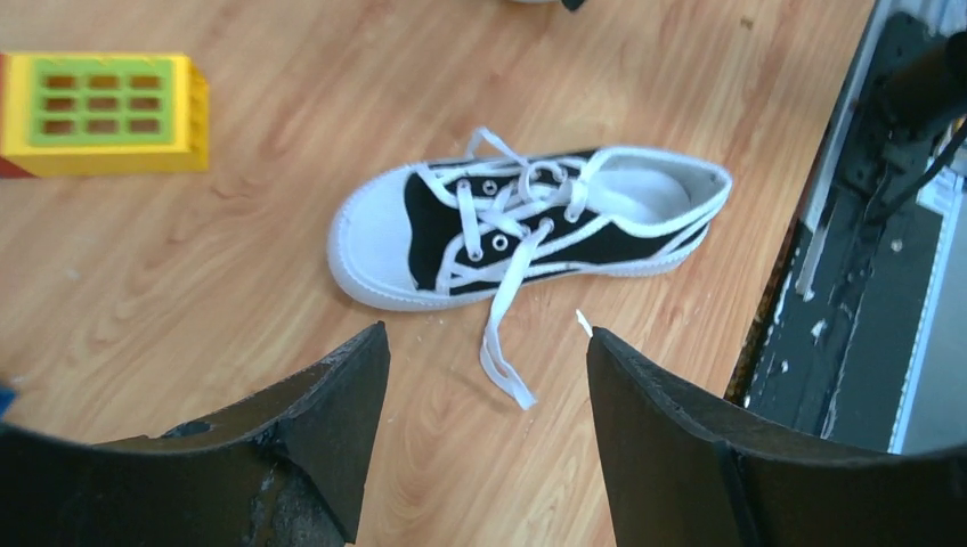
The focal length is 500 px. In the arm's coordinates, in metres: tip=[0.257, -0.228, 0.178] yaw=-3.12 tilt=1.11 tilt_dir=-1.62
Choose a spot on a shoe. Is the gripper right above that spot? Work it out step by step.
Shoe: at (471, 227)
Spot straight below the gripper: (446, 363)
Offset right in the image ≈ 0.008 m
Offset up in the image ≈ 0.074 m
Image right, in the arm's axes = (cos(yaw), sin(yaw)) = (cos(-3.12), sin(-3.12)) = (-1.000, -0.022)
Image up, in the arm's axes = (-sin(yaw), cos(yaw)) = (0.022, -1.000)
Move = offset right * image right + offset up * image up = 0.008 * (-1.000, -0.022) + 0.074 * (0.022, -1.000) = (-0.006, -0.074) m
Goal = tip + move = (0.257, -0.228) + (-0.006, -0.074) = (0.251, -0.302) m
Length of the move = sqrt((-0.006)^2 + (-0.074)^2) = 0.074 m
Lined up (within 0.02 m)? 0.074 >= 0.02, so no
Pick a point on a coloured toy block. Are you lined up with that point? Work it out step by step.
Coloured toy block: at (102, 111)
Spot straight below the gripper: (446, 363)
Offset right in the image ≈ -0.208 m
Offset up in the image ≈ 0.139 m
Image right, in the arm's axes = (cos(yaw), sin(yaw)) = (cos(-3.12), sin(-3.12)) = (-1.000, -0.022)
Image up, in the arm's axes = (-sin(yaw), cos(yaw)) = (0.022, -1.000)
Move = offset right * image right + offset up * image up = -0.208 * (-1.000, -0.022) + 0.139 * (0.022, -1.000) = (0.211, -0.134) m
Goal = tip + move = (0.257, -0.228) + (0.211, -0.134) = (0.468, -0.362) m
Length of the move = sqrt(0.211^2 + (-0.134)^2) = 0.250 m
Lined up (within 0.02 m)? 0.250 >= 0.02, so no
